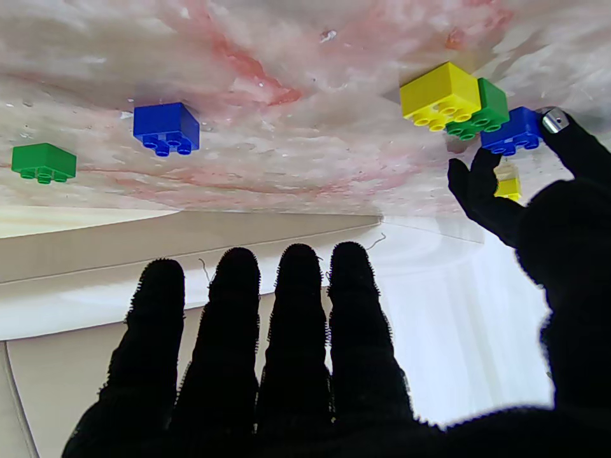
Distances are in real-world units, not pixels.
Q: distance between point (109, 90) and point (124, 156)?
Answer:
approx. 111 millimetres
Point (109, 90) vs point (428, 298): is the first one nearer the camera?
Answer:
yes
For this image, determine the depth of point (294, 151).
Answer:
approx. 306 millimetres
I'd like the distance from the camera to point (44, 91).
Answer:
approx. 192 millimetres
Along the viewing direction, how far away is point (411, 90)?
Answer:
approx. 205 millimetres
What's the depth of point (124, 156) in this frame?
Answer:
approx. 297 millimetres
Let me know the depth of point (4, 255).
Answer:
approx. 430 millimetres
